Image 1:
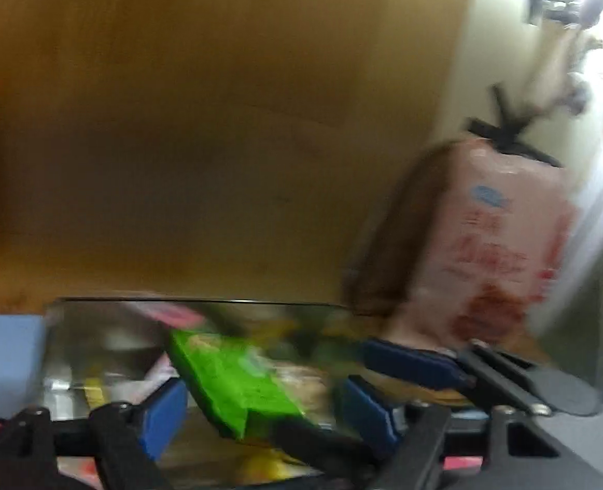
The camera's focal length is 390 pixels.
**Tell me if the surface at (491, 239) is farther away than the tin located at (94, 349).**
Yes

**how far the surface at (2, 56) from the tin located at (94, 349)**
Roughly 0.214 m

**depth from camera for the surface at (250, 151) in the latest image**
Roughly 0.297 m

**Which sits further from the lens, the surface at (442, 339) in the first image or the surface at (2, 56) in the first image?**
The surface at (442, 339) in the first image

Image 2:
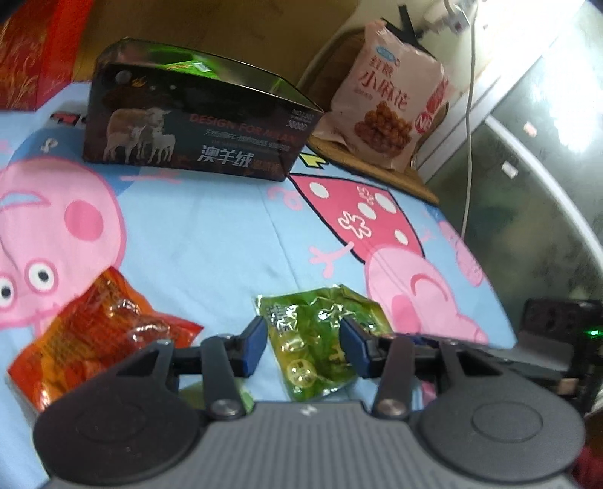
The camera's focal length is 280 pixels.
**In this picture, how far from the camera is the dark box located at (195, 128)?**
Roughly 0.191 m

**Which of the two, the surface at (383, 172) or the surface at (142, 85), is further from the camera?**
The surface at (383, 172)

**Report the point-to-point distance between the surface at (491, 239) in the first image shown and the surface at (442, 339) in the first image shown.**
Roughly 0.126 m

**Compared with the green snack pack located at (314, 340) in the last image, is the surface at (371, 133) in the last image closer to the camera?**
No

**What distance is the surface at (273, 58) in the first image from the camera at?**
Roughly 0.258 m

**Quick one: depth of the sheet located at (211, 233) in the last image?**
Roughly 0.193 m

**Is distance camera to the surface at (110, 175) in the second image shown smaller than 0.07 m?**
No

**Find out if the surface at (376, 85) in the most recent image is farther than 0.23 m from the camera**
Yes

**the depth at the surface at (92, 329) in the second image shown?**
Roughly 0.105 m

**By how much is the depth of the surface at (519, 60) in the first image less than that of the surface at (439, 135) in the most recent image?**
0.265 m

